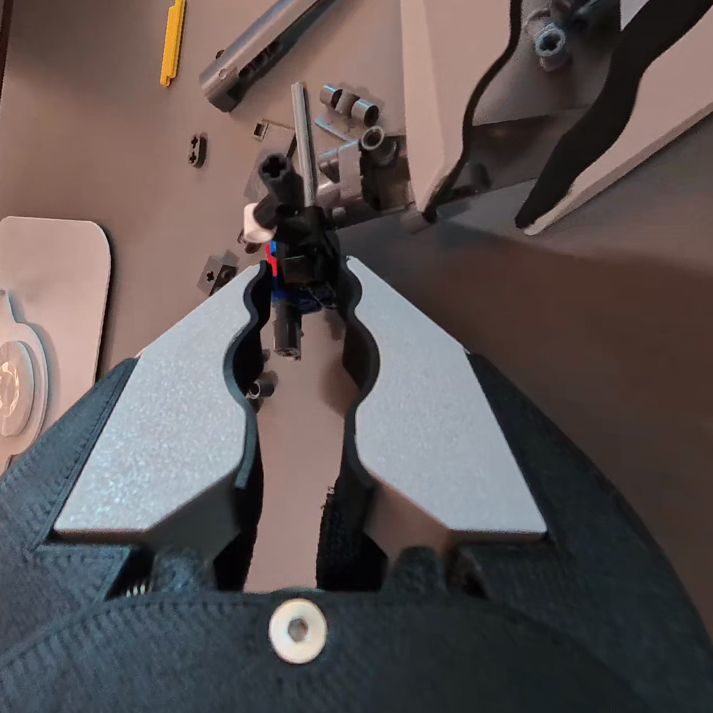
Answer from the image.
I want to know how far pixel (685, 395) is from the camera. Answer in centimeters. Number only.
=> 12.3
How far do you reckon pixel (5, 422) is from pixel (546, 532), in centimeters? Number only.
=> 32.9
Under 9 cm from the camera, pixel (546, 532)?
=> Yes
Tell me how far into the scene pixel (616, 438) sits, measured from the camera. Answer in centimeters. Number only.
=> 13.0
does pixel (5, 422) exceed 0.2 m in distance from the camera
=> Yes
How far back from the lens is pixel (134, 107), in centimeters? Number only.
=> 23.0
